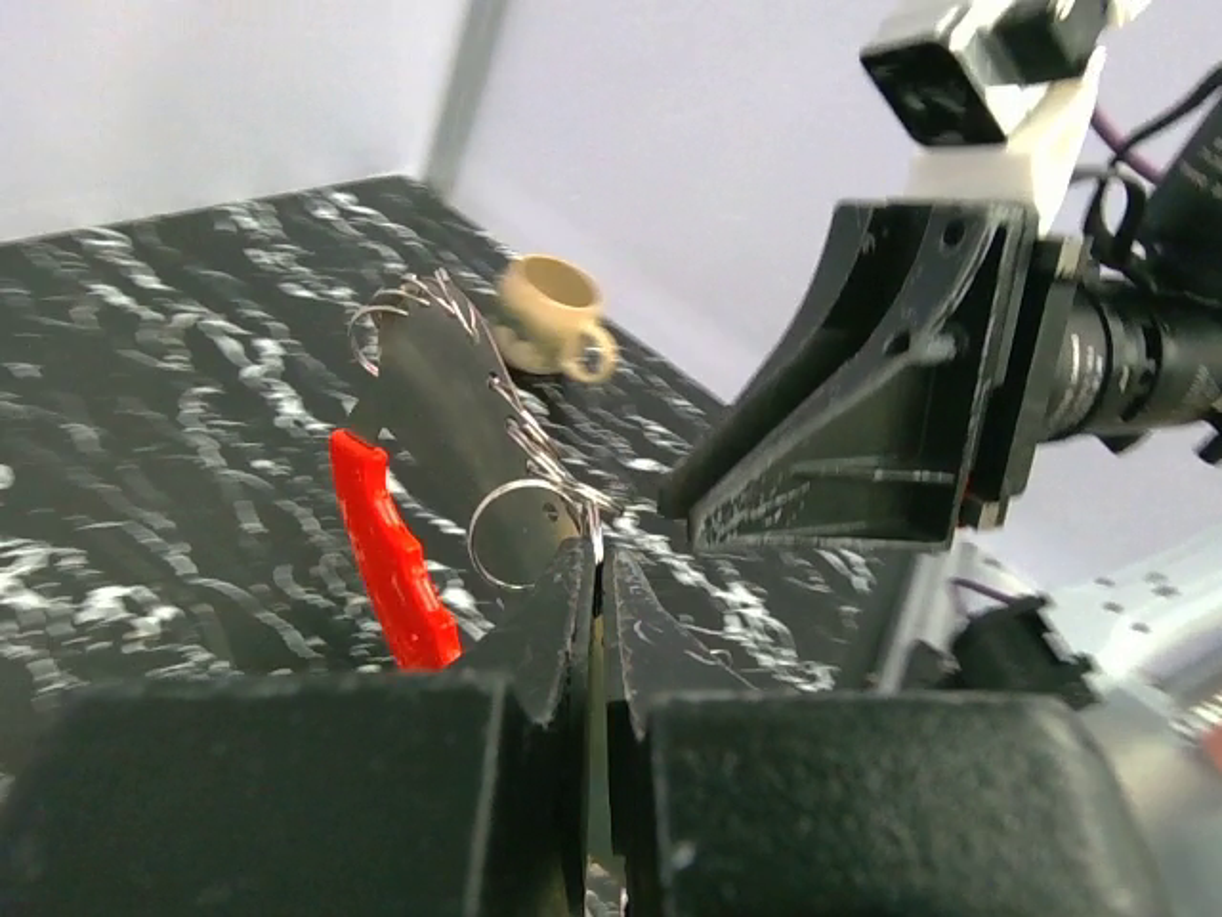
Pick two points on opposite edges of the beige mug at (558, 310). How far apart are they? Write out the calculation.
True span: about 11.2 cm
Opposite edges: (547, 374), (567, 263)
Apparent span = sqrt((567 - 547)^2 + (374 - 263)^2) = 113 px
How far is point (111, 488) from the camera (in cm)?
45.6
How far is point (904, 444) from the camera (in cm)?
22.7
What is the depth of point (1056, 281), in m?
0.203
